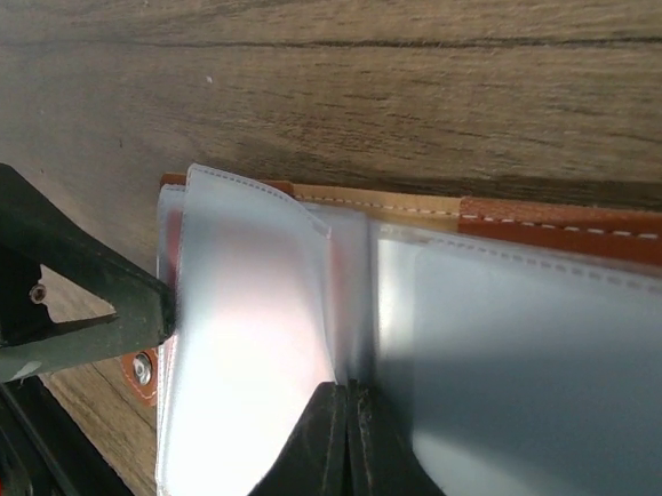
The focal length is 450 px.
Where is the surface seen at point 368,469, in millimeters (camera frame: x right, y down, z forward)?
(5, 31, 62)

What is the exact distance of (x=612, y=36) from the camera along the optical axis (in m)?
0.062

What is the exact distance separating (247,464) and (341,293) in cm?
6.2

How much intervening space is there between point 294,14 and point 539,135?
6.3cm

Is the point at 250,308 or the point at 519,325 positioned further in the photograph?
the point at 250,308

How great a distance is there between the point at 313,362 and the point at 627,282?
60mm

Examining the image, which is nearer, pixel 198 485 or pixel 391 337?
pixel 391 337

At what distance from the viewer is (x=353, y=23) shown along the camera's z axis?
9.1cm

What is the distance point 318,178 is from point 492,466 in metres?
0.067

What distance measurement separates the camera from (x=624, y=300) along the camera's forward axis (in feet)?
0.195

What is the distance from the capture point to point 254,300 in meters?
0.105

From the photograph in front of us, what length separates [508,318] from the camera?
0.226 feet

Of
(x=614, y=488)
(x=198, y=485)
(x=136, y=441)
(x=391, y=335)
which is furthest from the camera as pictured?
(x=136, y=441)

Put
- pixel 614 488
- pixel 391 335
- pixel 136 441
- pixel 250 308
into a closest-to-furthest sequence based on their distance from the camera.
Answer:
1. pixel 614 488
2. pixel 391 335
3. pixel 250 308
4. pixel 136 441

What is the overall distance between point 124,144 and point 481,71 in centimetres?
13.3

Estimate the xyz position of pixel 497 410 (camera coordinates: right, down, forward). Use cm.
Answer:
(2.7, 2.6, 7.2)

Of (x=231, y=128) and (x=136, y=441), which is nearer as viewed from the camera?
(x=231, y=128)

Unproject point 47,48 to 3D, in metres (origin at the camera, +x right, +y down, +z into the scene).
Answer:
(-0.127, -0.090, 0.201)

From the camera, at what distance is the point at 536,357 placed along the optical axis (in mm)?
67

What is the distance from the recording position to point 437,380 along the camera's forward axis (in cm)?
7.8

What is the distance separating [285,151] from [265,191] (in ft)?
0.045

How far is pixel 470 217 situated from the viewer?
75 millimetres

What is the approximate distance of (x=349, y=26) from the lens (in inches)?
3.61
